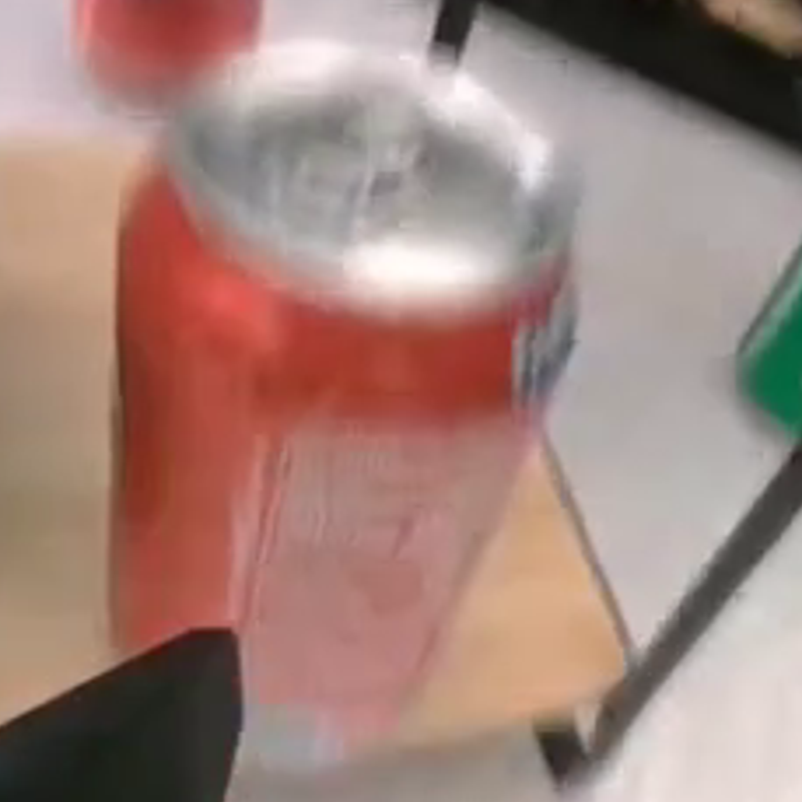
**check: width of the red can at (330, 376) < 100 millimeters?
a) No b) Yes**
b

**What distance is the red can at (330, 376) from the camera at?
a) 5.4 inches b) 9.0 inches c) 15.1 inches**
a

